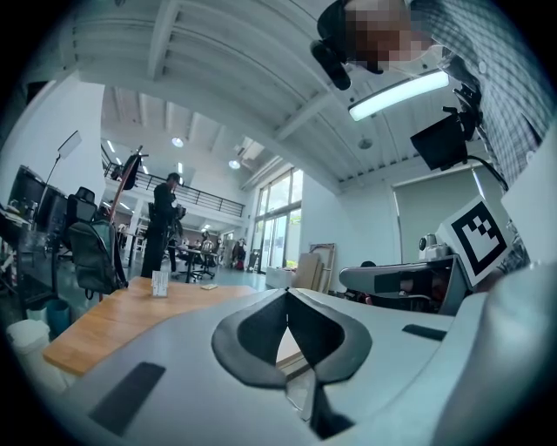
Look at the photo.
the spot at [313, 107]/the spot at [172, 297] closer to camera	the spot at [172, 297]
more remote of the spot at [244, 146] and the spot at [361, 173]	the spot at [244, 146]
nearest to cam (the spot at [373, 231]|the spot at [294, 187])	the spot at [373, 231]
the spot at [217, 185] z-depth	18.5 ft
